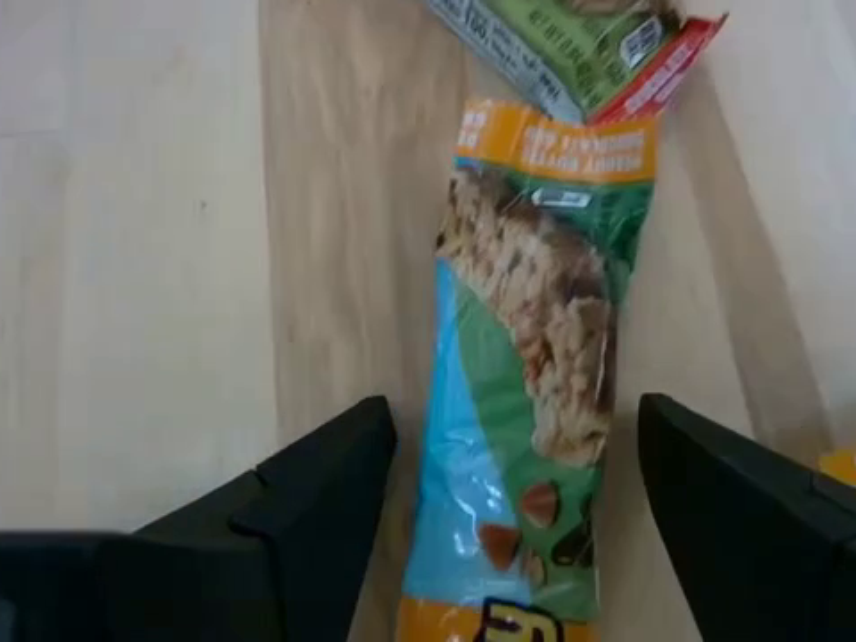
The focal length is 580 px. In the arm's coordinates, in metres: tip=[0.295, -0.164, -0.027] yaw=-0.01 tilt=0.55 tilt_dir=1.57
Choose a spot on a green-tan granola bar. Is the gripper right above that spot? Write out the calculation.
Green-tan granola bar: pixel (535, 402)
Spot straight below the gripper: (516, 427)
Gap right in the picture ≈ 0.001 m
Gap up in the picture ≈ 0.003 m
Picture right, in the arm's axes = (cos(yaw), sin(yaw)) = (cos(-0.01), sin(-0.01)) = (1.000, -0.010)
Picture up, in the arm's axes = (-sin(yaw), cos(yaw)) = (0.010, 1.000)
Move = gap right × picture right + gap up × picture up = 0.001 × (1.000, -0.010) + 0.003 × (0.010, 1.000) = (0.001, 0.003) m
New position = tip + move = (0.295, -0.164) + (0.001, 0.003) = (0.296, -0.161) m
Distance to move = √(0.001² + 0.003²) = 0.003 m
Lined up (within 0.02 m)? 0.003 < 0.02, so yes
